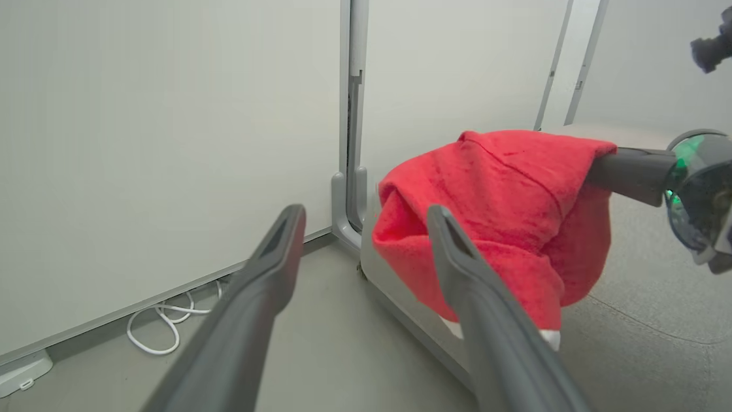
I want to know how far pixel <485, 212> is from the camera. [m]
approximately 0.167 meters
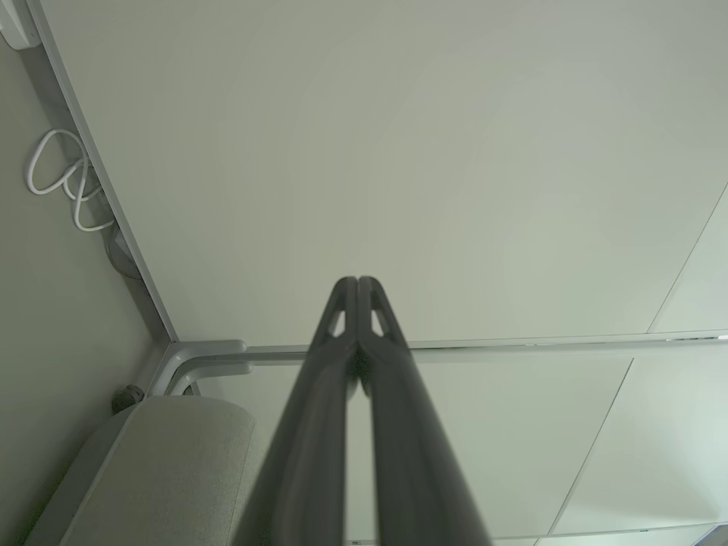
I want to know how far pixel <25, 21> is from the camera. [m]
approximately 0.524 meters
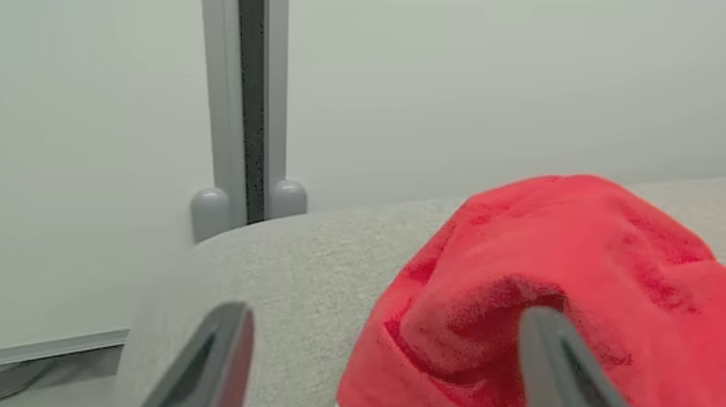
I want to know how far pixel <85, 164> is from the camera. [m]
approximately 0.639 meters
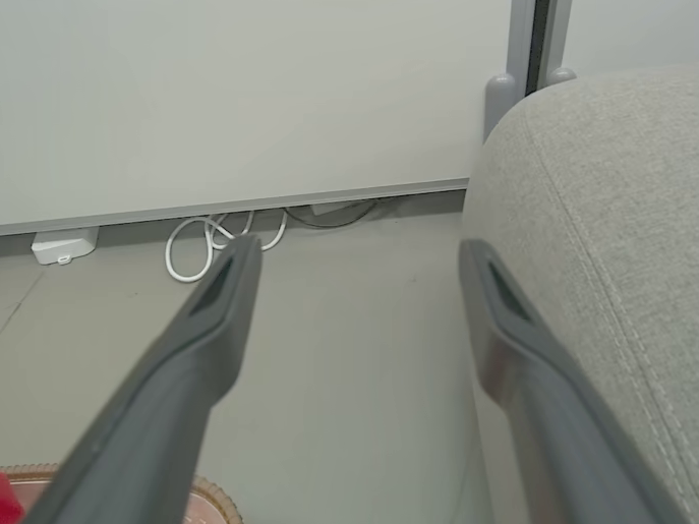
I want to know how far pixel <247, 510> is from the camera. [m]
approximately 0.508 meters
